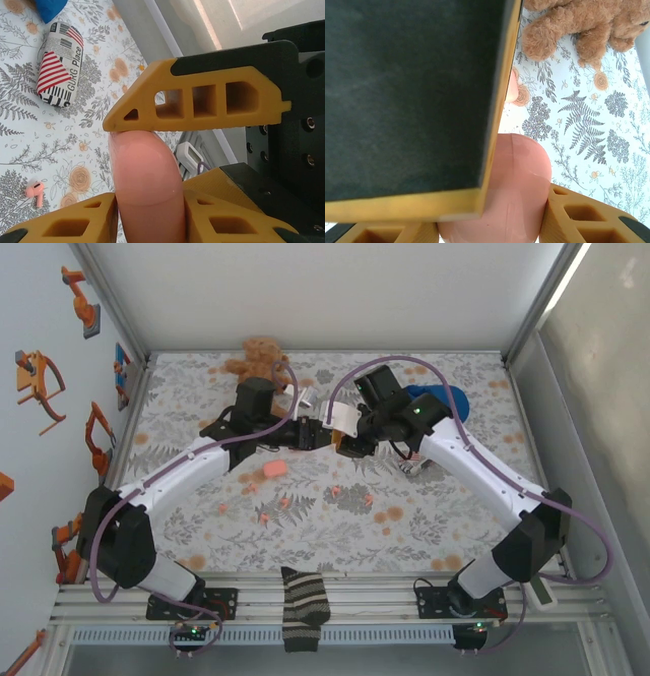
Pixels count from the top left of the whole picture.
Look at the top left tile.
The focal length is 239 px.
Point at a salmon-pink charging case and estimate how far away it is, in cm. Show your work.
Location: (147, 196)
Edges: (116, 199), (182, 190)
Size in pixels = √((182 - 116)² + (199 - 190)²) = 67 px
Actual size ≈ 2.1 cm
Depth = focal length · actual size / size in pixels = 239 · 2.1 / 67 = 7.5 cm
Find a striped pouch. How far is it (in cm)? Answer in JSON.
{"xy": [60, 63], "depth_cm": 36.1}
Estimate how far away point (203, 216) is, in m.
0.069
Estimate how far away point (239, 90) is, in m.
0.083
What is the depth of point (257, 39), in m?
0.633
